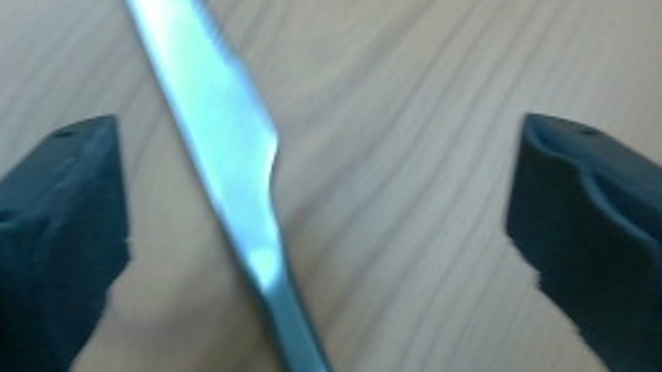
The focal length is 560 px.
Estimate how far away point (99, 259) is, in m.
0.09
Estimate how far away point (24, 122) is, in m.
0.14
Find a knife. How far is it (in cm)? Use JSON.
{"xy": [228, 130], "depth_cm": 15.3}
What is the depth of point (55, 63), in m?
0.15
